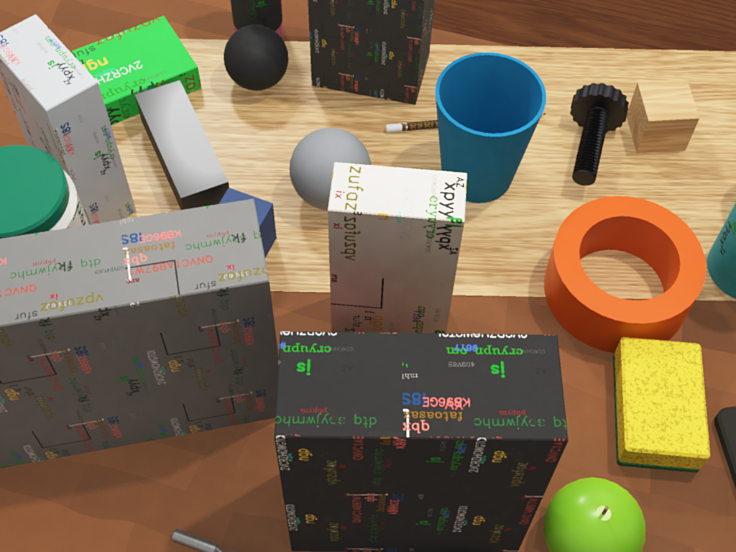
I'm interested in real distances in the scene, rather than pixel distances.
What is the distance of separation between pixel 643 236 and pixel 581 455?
7.29 inches

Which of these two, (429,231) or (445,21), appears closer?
(429,231)

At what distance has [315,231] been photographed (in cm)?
85.9

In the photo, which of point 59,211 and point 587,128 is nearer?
point 59,211

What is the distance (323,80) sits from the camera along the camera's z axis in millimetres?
932

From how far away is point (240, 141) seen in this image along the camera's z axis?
2.978 ft

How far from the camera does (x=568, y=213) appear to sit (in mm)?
873

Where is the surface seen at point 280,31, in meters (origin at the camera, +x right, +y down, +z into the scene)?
(-0.080, -0.225, 0.967)

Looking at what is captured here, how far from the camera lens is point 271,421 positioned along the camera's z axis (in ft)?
2.53

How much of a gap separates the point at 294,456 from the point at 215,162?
13.64 inches

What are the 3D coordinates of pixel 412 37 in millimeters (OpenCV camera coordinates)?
(37, -196, 862)

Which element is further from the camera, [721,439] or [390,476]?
[721,439]

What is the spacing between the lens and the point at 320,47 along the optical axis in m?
0.90

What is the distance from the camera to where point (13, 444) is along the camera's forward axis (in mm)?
720

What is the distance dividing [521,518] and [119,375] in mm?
270

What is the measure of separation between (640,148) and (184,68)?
1.314 feet

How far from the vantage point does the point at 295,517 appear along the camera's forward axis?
661 mm
